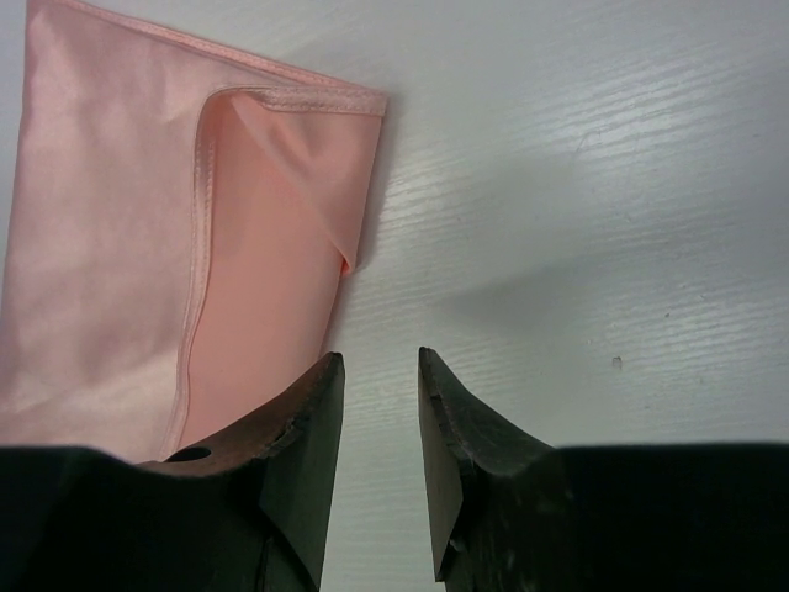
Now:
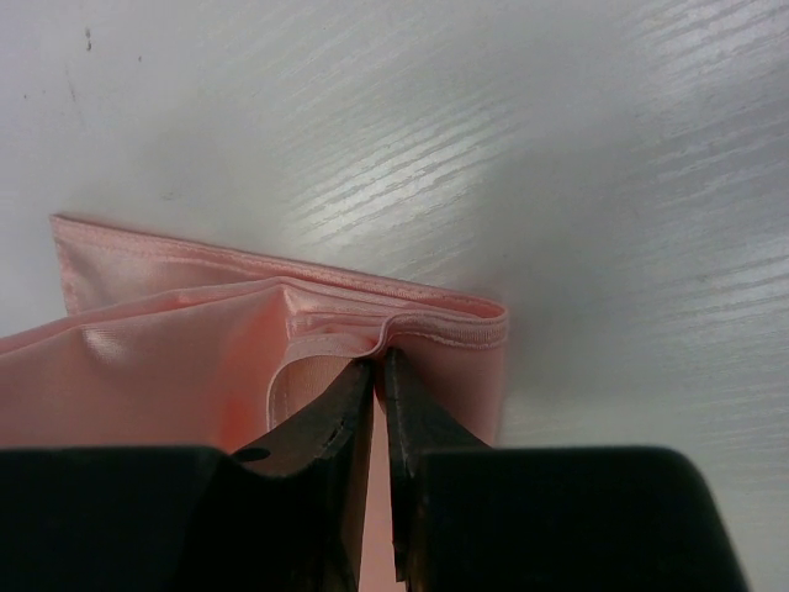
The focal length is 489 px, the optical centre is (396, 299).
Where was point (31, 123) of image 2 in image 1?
out of view
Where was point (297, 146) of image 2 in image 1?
out of view
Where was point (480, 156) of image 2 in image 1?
out of view
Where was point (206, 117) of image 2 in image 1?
out of view
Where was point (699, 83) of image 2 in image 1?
out of view
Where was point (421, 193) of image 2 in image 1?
out of view
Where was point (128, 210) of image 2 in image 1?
out of view
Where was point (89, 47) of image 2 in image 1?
out of view
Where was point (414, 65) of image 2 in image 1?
out of view
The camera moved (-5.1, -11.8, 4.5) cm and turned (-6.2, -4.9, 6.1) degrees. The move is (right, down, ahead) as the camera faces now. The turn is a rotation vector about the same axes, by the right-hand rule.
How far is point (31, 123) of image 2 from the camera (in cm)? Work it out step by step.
In image 1: out of view, so can't triangulate
Depth by eye ≈ 16.5 cm
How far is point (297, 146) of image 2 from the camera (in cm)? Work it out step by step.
In image 1: out of view, so can't triangulate
Depth by eye ≈ 13.7 cm
